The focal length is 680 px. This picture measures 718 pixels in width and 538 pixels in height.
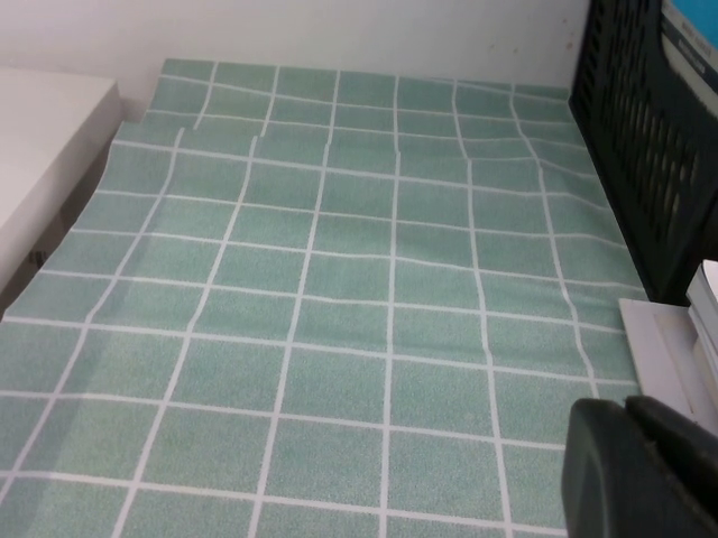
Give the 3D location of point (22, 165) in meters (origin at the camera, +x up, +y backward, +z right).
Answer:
(0.077, -0.482, -0.237)

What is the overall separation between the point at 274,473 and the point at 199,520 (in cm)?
3.6

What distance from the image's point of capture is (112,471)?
0.951 ft

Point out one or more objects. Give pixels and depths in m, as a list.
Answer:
- white ledge (45, 147): 0.503 m
- book holder (640, 124): 0.454 m

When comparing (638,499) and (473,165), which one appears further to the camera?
(473,165)

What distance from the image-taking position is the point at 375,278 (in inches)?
15.88

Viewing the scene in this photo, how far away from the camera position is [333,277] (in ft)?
1.317

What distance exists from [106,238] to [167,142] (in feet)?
0.350

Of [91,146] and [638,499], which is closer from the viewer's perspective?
[638,499]

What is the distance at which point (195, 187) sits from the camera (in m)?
0.465

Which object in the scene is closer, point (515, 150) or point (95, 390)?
point (95, 390)

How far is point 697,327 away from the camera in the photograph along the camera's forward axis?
353mm

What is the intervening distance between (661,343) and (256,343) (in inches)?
8.38

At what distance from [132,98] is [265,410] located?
0.431 m

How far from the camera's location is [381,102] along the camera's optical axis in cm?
60.2

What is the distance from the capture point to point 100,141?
567mm

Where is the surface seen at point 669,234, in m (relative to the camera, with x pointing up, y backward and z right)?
(0.023, -0.397, 0.178)

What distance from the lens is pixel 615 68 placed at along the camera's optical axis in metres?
0.508
